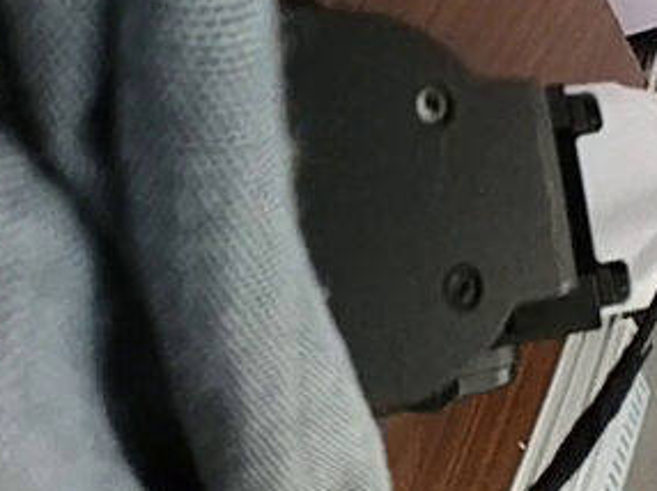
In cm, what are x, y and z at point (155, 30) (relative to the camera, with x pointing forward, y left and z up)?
(6.8, 1.6, 2.0)

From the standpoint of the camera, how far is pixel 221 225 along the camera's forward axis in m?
0.073

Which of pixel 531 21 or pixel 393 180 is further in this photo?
pixel 531 21

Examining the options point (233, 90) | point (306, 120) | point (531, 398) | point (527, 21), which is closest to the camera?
point (233, 90)

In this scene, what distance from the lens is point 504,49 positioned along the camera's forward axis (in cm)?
49.6

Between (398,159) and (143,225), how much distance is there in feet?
0.151

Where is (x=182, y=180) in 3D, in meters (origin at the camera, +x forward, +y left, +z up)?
(0.072, 0.014, 0.006)

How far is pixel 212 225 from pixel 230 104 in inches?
0.46

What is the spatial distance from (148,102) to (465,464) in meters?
0.369

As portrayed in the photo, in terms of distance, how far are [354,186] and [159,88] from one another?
4.2 cm

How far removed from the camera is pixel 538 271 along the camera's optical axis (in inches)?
4.55

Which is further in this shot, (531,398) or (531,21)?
(531,21)

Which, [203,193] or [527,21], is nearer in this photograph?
[203,193]

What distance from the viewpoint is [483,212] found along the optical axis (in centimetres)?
11.3

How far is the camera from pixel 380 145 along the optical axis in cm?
10.8

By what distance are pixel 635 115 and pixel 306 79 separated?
4.86 inches

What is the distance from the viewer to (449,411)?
400 mm

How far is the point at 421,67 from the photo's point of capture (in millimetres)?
111

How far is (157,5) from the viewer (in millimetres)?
68

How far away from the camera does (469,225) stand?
0.112 meters

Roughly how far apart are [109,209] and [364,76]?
0.048 meters

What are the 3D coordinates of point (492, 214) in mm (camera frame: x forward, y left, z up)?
(113, -24, 5)

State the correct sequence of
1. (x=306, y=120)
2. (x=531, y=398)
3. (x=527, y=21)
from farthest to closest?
(x=527, y=21) > (x=531, y=398) > (x=306, y=120)
